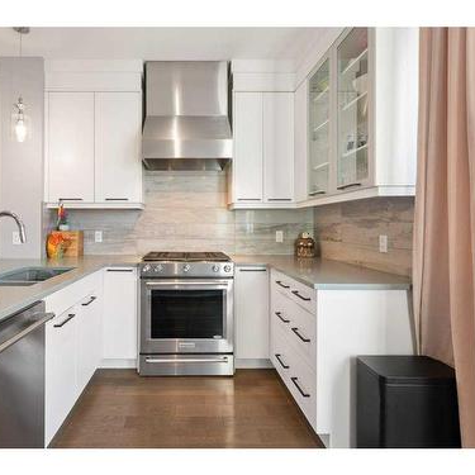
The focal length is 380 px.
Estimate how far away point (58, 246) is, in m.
3.188
